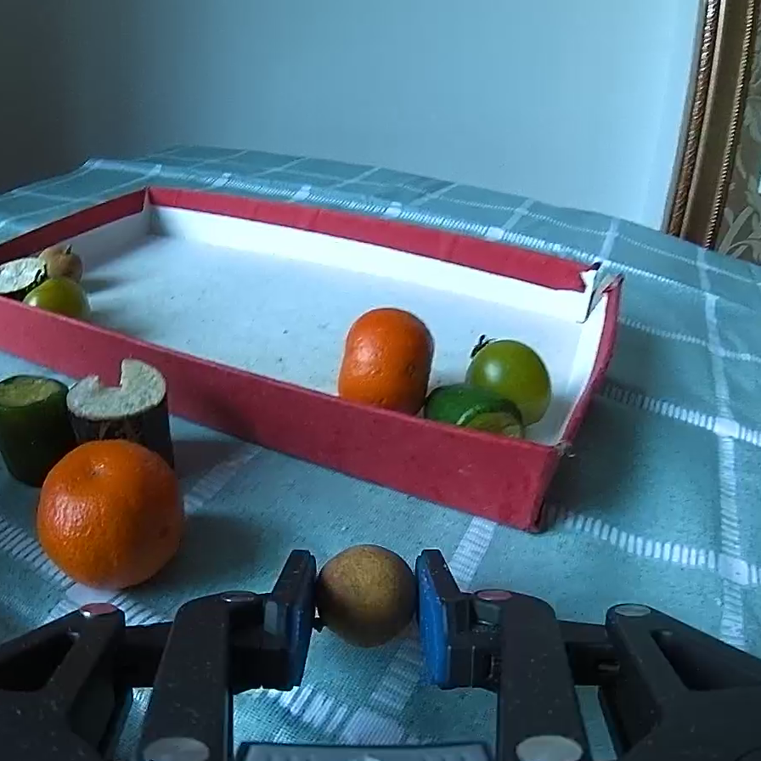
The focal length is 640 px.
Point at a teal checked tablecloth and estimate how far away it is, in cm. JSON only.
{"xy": [753, 461], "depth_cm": 25.3}
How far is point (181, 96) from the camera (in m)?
0.868
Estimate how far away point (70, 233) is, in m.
0.366
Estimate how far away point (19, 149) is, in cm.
93.8
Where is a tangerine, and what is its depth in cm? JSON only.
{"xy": [386, 359], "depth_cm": 23.0}
